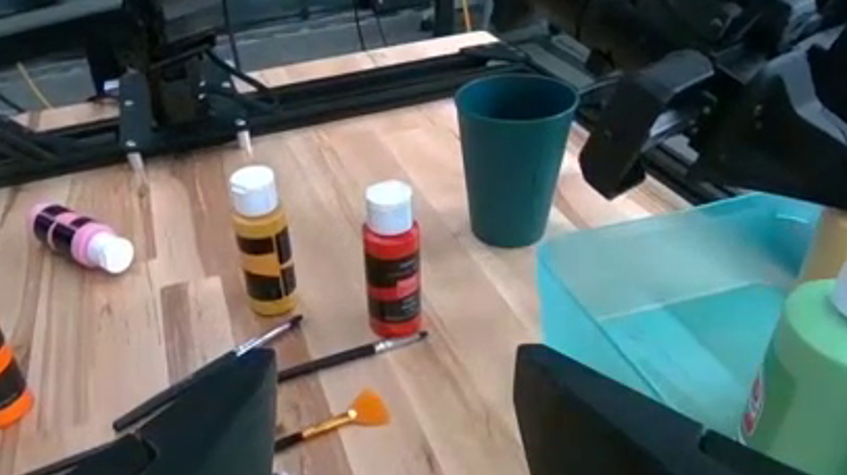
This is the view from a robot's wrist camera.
Prompt: Please identify whether the red bottle at (x=393, y=236) or the dark green cup is closer to the gripper's fingertips.
Response: The red bottle

Prompt: Is the yellow bottle at (x=257, y=213) within the 8 inches mark from the gripper's fingertips when measured in a straight line? Return a boolean.
Response: False

